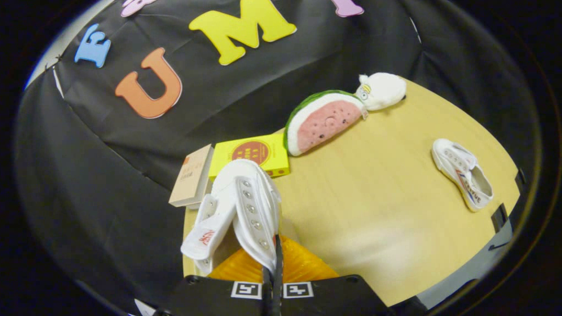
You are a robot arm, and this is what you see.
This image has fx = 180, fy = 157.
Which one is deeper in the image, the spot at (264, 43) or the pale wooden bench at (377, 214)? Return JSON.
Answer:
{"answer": "spot at (264, 43)"}
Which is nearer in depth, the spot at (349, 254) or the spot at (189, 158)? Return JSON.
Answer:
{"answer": "spot at (349, 254)"}
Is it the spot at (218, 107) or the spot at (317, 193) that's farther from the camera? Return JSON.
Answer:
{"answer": "spot at (218, 107)"}
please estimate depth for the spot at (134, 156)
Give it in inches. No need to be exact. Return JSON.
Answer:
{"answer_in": 28}
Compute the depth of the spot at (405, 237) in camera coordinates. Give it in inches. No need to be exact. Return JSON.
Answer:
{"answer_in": 10}
